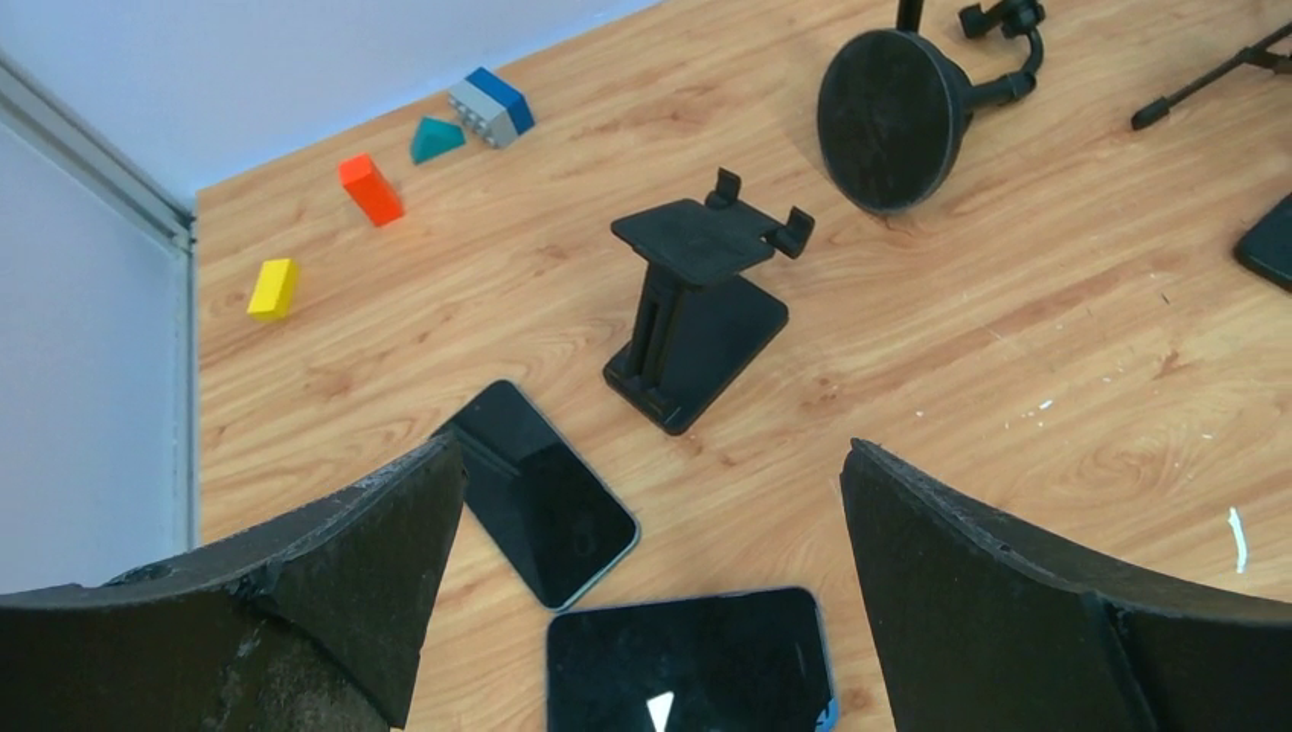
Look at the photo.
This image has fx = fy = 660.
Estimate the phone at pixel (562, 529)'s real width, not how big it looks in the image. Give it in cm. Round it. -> It's about 7 cm across.
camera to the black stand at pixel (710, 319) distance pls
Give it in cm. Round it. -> 44 cm.
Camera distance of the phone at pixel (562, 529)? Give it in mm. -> Close to 385 mm.
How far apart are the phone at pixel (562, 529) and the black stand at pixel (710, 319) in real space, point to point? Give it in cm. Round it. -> approx 16 cm
